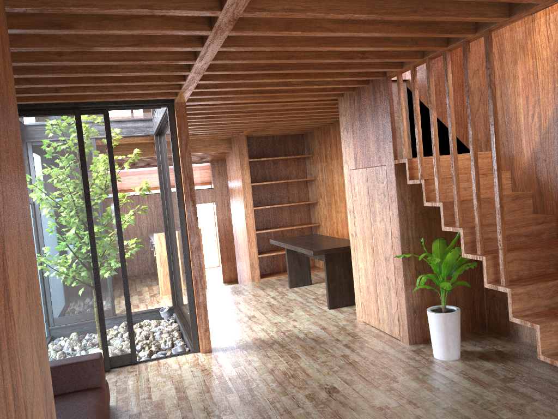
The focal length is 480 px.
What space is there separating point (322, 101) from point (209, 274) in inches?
278

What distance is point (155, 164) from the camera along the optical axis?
9.41 m

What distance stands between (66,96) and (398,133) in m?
3.25

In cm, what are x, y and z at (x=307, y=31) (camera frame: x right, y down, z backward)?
(11, -99, -266)

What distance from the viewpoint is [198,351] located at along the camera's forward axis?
14.8ft

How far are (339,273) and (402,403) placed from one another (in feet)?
8.22

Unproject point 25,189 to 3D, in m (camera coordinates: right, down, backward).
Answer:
(-0.57, -0.05, -1.05)

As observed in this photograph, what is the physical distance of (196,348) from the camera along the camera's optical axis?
14.7ft

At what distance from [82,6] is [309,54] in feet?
5.25

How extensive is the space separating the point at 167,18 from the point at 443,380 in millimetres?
2914

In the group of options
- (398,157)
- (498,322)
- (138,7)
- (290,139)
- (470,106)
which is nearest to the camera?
(138,7)

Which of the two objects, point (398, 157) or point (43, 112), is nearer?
point (43, 112)

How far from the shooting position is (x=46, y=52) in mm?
2752

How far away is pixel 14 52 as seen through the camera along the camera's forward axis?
270 centimetres

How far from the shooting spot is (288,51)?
3.21m

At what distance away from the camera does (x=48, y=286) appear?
406cm

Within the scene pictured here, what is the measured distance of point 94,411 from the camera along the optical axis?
2.72 m

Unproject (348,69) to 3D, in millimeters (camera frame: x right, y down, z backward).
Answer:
(466, -1085, -3662)

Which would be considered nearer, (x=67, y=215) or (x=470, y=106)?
(x=470, y=106)

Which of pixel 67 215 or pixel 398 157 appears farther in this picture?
pixel 398 157

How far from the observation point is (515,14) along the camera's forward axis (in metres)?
2.71

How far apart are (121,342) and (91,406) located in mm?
1569

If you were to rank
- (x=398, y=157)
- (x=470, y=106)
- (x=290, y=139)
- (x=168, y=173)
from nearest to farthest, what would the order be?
(x=470, y=106)
(x=398, y=157)
(x=168, y=173)
(x=290, y=139)
